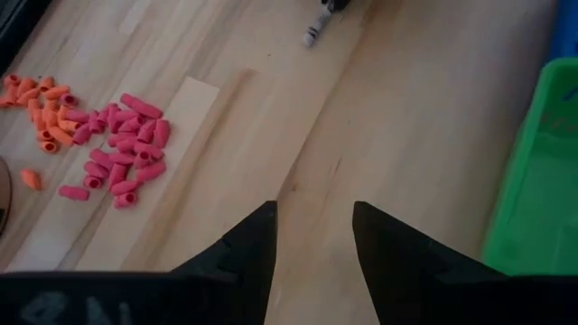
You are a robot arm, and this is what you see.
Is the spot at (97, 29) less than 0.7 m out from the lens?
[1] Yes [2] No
1
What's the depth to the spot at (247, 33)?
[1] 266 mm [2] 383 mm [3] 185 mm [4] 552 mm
1
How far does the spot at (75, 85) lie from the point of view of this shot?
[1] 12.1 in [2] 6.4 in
1
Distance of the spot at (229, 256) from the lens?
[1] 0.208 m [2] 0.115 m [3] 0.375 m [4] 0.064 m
4
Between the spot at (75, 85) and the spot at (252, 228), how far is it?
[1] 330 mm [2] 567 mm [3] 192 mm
1
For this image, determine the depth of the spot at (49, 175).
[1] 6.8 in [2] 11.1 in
2
